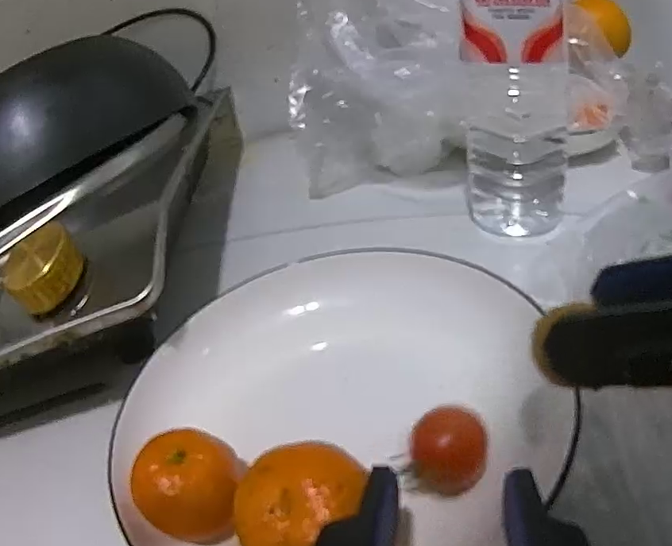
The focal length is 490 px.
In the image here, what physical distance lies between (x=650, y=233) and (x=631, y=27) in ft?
1.665

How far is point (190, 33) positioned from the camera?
52.6cm

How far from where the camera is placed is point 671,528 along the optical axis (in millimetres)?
114

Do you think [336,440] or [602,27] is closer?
[336,440]

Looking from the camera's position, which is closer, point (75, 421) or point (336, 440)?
point (336, 440)

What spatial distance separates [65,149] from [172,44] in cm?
29.0

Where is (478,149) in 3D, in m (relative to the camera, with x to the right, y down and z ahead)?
(0.079, -0.074, 0.270)

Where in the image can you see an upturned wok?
[52, 112]

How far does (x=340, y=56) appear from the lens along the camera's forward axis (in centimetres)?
32.7

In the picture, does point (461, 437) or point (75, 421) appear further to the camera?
point (75, 421)

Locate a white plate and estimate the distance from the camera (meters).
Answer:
(331,342), 0.226 meters

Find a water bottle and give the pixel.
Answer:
(514, 63)

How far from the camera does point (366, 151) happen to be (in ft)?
1.259

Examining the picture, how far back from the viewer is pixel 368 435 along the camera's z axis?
0.179 m

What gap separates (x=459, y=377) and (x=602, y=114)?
0.909 feet

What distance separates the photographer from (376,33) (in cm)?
31.6

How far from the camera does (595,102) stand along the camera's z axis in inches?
13.15

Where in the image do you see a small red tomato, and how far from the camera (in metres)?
(447,446), 0.140 metres

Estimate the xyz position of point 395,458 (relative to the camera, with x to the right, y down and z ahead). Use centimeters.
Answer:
(2.0, 6.7, 16.6)

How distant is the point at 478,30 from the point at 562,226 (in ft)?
0.459

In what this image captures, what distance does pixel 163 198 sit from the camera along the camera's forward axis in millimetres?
243
